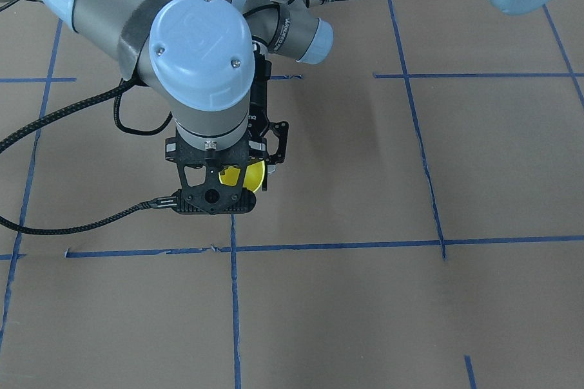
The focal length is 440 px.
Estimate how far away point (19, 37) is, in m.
1.016
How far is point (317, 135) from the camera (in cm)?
94.9
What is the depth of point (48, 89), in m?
0.962
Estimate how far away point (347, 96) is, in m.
0.992
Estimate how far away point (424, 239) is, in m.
0.859
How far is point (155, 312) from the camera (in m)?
0.781
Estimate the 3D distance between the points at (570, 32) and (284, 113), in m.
0.757
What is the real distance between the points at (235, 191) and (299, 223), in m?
0.425
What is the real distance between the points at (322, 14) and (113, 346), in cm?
86.7
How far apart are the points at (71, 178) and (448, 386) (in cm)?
78.7
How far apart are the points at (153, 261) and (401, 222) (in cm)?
48.0
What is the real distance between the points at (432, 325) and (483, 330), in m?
0.089
